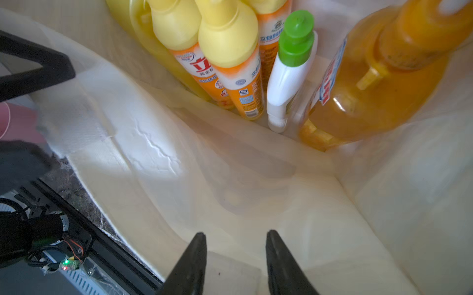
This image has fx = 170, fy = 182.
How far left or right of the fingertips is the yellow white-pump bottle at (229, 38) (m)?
left by 0.006
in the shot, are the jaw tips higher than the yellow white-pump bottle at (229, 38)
no
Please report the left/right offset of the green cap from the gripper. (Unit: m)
right by 0.047
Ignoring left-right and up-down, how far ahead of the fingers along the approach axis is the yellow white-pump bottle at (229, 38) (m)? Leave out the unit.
0.089
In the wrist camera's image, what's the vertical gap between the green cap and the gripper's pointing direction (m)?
up by 0.100
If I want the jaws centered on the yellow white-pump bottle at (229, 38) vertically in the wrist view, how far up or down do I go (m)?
up by 0.101
